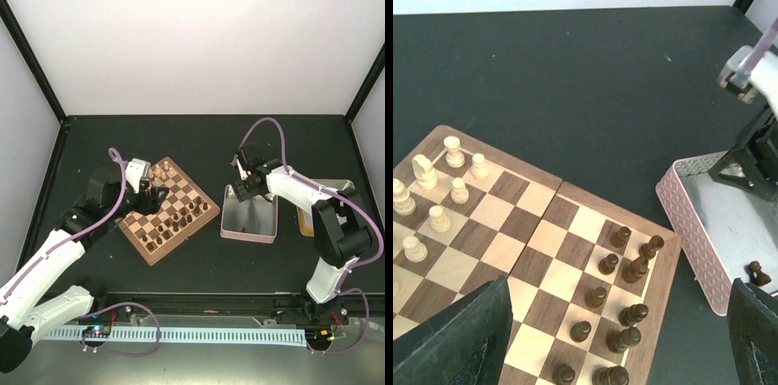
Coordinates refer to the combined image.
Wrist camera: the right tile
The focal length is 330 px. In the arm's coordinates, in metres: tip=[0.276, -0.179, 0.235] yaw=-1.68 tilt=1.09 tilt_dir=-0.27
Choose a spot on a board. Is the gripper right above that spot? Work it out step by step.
Board: at (542, 226)
Going straight down, the gripper lands at: (547, 371)
Offset right in the image ~ -0.020 m
Offset up in the image ~ 0.122 m
Image right, in the arm's axes = (cos(yaw), sin(yaw)) = (cos(-1.68), sin(-1.68)) = (-0.109, -0.994)
Image up, in the arm's axes = (-sin(yaw), cos(yaw)) = (0.994, -0.109)
Move = offset right * image right + offset up * image up = -0.020 * (-0.109, -0.994) + 0.122 * (0.994, -0.109) = (0.123, 0.007) m
Target = tip + move = (0.276, -0.179) + (0.123, 0.007) = (0.399, -0.172) m
Length of the move = sqrt(0.123**2 + 0.007**2) = 0.123 m
Lined up (within 0.02 m)? 0.123 >= 0.02, so no
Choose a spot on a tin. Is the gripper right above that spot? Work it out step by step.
Tin: at (689, 235)
Going straight down, the gripper lands at: (547, 371)
Offset right in the image ~ 0.135 m
Offset up in the image ~ 0.137 m
Image right, in the arm's axes = (cos(yaw), sin(yaw)) = (cos(-1.68), sin(-1.68)) = (-0.109, -0.994)
Image up, in the arm's axes = (-sin(yaw), cos(yaw)) = (0.994, -0.109)
Move = offset right * image right + offset up * image up = 0.135 * (-0.109, -0.994) + 0.137 * (0.994, -0.109) = (0.121, -0.149) m
Target = tip + move = (0.276, -0.179) + (0.121, -0.149) = (0.397, -0.328) m
Length of the move = sqrt(0.121**2 + (-0.149)**2) = 0.192 m
Lined up (within 0.02 m)? 0.192 >= 0.02, so no
